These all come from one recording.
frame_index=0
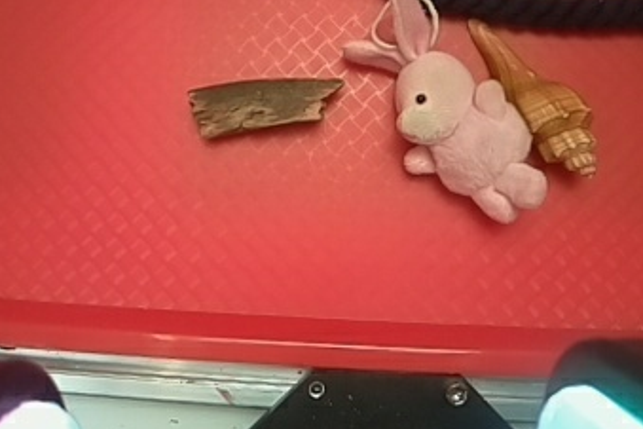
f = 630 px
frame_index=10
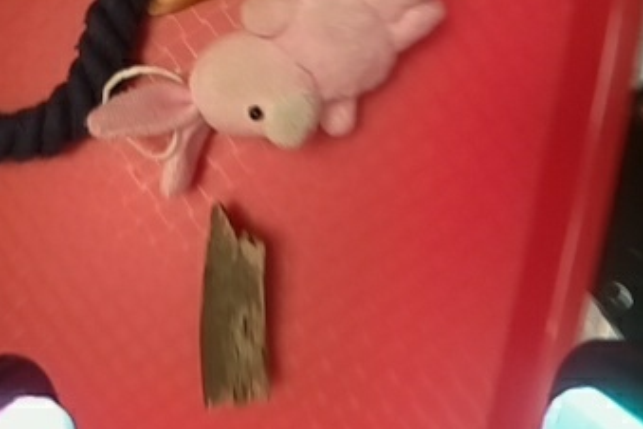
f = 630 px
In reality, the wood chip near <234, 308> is 2 cm wide.
